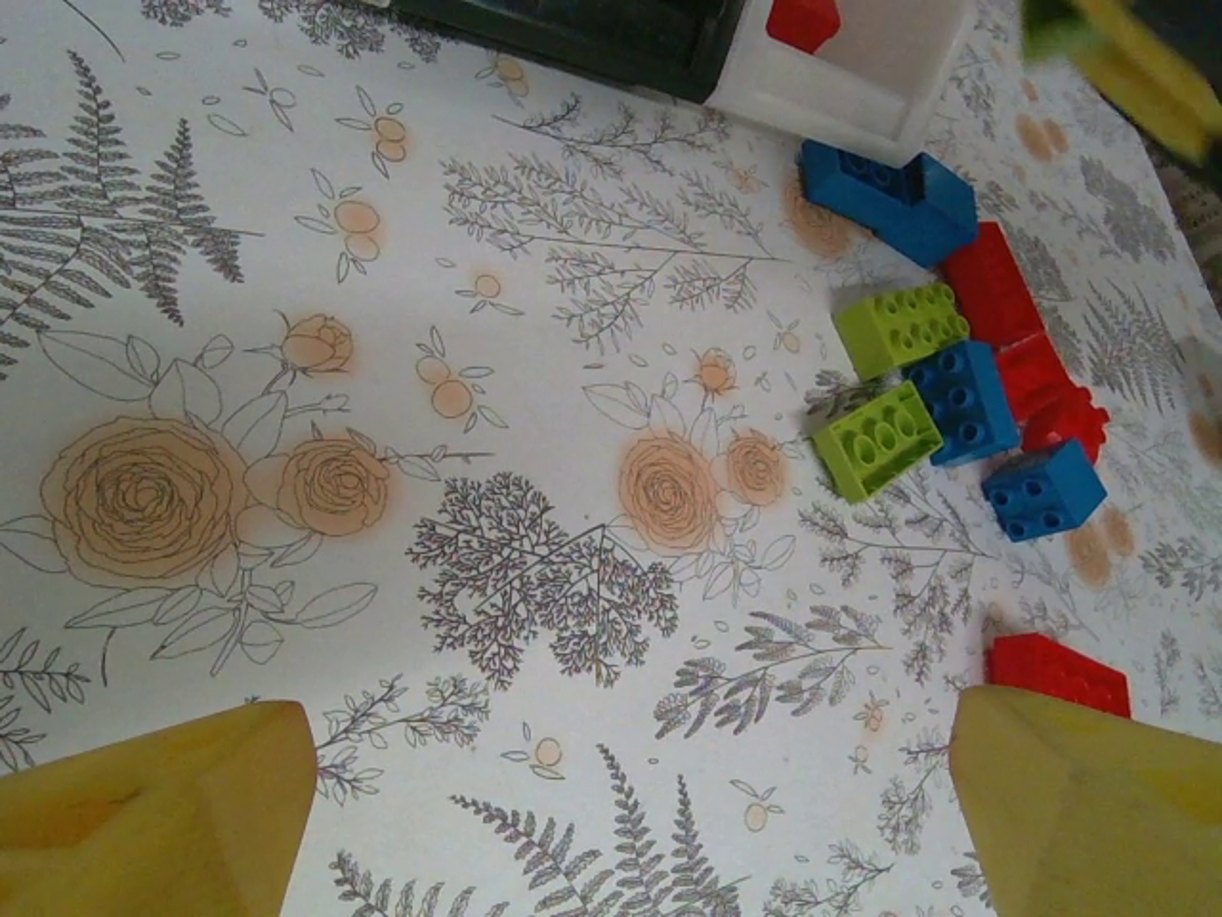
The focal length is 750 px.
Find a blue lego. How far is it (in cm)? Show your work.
Position in the image: (957, 381)
Endpoints: (943, 350), (978, 457)
Span in pixels = √((978 − 943)² + (457 − 350)²) = 113 px
Real span ≈ 4.9 cm
Distance = focal length × real span / span in pixels = 750 × 4.9 / 113 = 32.5 cm
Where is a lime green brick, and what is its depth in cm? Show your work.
Position in the image: (867, 447)
Endpoints: (859, 409), (898, 477)
Span in pixels = √((898 − 859)² + (477 − 409)²) = 78 px
Real span ≈ 3.1 cm
Distance = focal length × real span / span in pixels = 750 × 3.1 / 78 = 29.8 cm
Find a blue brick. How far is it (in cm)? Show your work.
Position in the image: (871, 191)
Endpoints: (802, 176), (916, 200)
Span in pixels = √((916 − 802)² + (200 − 176)²) = 116 px
Real span ≈ 5.6 cm
Distance = focal length × real span / span in pixels = 750 × 5.6 / 116 = 36.2 cm
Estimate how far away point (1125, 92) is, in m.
0.19
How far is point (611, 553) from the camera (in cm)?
22.9
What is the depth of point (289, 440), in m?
0.19
